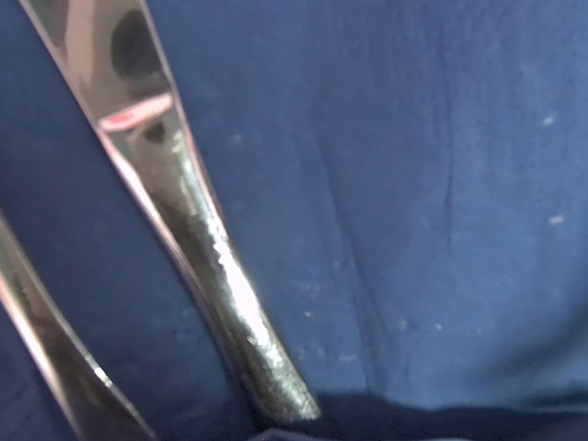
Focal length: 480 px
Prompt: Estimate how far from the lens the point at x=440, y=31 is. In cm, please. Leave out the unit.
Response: 7.4

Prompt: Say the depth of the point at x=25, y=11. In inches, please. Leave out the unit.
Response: 2.5

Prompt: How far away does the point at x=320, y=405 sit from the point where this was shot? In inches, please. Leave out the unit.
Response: 3.6

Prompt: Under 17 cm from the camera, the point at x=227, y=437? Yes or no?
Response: Yes.

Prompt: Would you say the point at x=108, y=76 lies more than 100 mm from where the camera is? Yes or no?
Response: No.

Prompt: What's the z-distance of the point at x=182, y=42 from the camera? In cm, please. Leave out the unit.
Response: 6.9

